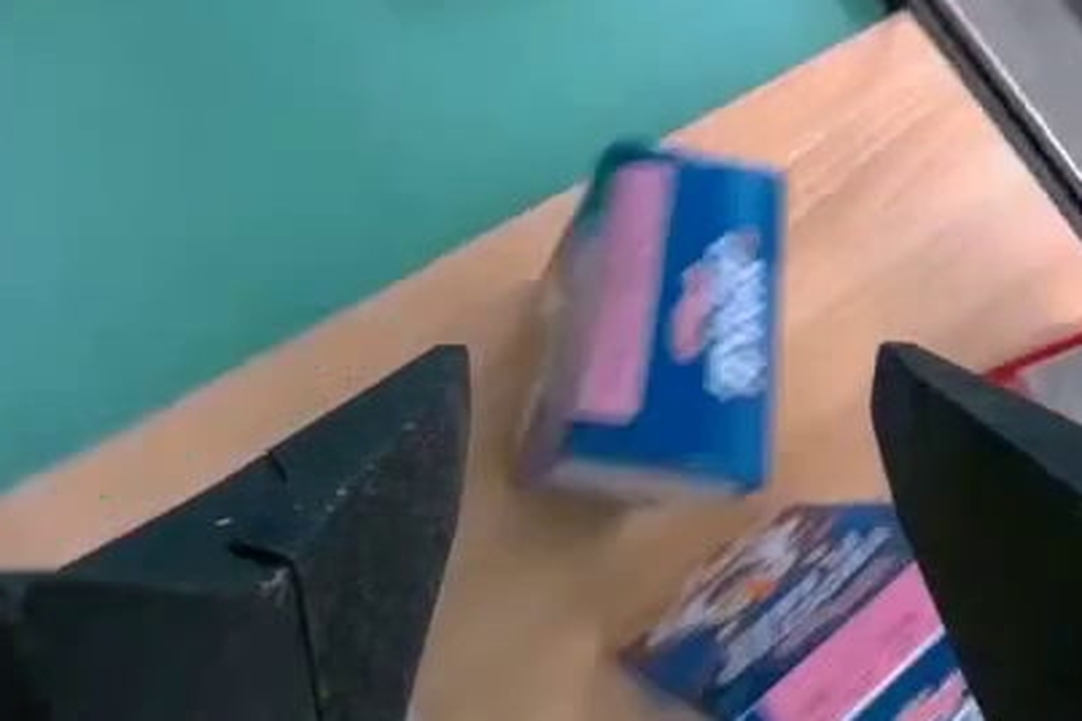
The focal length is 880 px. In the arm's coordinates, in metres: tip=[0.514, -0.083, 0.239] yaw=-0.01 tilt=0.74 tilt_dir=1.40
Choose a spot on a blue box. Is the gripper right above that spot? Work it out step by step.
Blue box: at (650, 421)
Going straight down, the gripper lands at: (615, 462)
Offset right in the image ≈ 0.007 m
Offset up in the image ≈ 0.008 m
Image right, in the arm's axes = (cos(yaw), sin(yaw)) = (cos(-0.01), sin(-0.01)) = (1.000, -0.010)
Image up, in the arm's axes = (-sin(yaw), cos(yaw)) = (0.010, 1.000)
Move = offset right × image right + offset up × image up = 0.007 × (1.000, -0.010) + 0.008 × (0.010, 1.000) = (0.007, 0.008) m
Goal = tip + move = (0.514, -0.083) + (0.007, 0.008) = (0.521, -0.075) m
Length of the move = √(0.007² + 0.008²) = 0.011 m
Lined up (within 0.02 m)? 0.011 < 0.02, so yes
